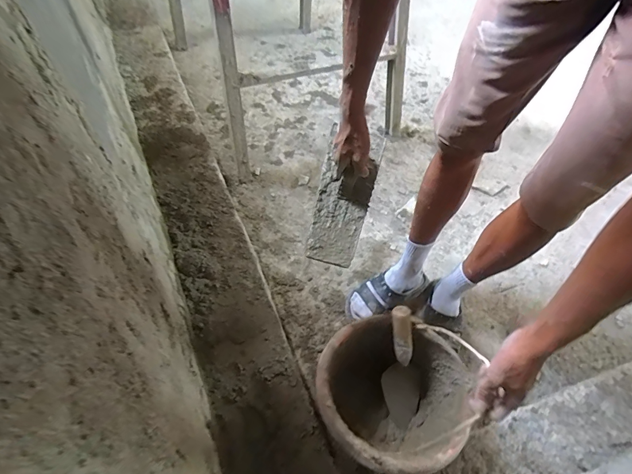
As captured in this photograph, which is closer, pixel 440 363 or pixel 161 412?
pixel 161 412

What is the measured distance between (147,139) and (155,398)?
36.91 inches

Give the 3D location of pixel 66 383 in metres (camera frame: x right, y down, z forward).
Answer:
(-0.180, 0.107, 0.266)

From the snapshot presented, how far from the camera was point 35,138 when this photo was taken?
14.94 inches

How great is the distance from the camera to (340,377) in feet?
2.961

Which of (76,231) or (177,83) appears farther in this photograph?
(177,83)

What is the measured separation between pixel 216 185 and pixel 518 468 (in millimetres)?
981

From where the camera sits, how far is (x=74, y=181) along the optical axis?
443mm

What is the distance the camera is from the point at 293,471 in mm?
652

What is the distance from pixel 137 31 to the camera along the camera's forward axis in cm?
147.1

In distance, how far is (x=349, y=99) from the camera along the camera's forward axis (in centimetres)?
54.4

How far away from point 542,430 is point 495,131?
617mm

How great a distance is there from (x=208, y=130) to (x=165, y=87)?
0.186 m

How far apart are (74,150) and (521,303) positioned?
3.448 ft

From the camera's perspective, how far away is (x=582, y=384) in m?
0.776

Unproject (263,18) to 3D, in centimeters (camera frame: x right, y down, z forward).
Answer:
(-24.5, -103.9, 180.8)

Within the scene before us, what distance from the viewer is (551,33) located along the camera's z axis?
1.652 ft

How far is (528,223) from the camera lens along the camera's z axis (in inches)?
23.72

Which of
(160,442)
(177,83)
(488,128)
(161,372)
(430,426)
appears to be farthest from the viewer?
(177,83)

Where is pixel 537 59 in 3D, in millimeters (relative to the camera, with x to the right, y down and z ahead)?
(326, -259, 529)

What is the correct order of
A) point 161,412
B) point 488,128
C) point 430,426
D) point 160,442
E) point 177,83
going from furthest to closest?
point 177,83, point 430,426, point 488,128, point 161,412, point 160,442

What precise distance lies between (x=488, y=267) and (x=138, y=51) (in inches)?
56.15
